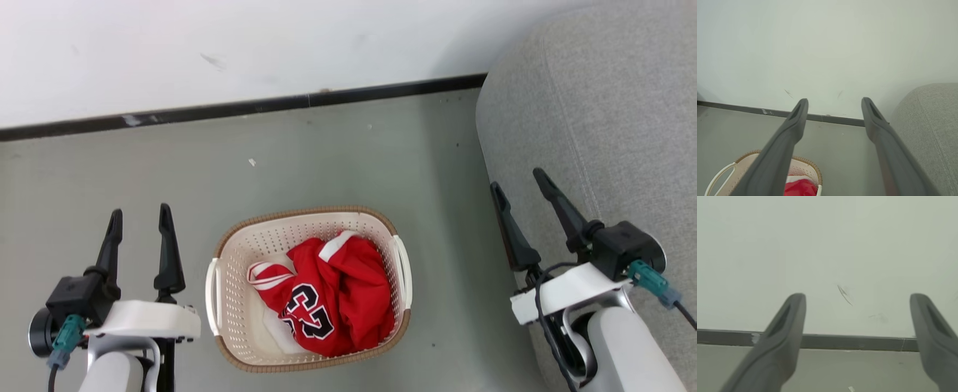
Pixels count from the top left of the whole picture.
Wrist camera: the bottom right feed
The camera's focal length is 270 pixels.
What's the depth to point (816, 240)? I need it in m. 0.482 m.
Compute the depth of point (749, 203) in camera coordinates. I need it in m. 0.449 m.
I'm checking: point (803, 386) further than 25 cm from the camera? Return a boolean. True
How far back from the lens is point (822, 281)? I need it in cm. 54.0 cm.
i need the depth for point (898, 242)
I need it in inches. 18.4 in.
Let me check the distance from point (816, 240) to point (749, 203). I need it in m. 0.129 m.
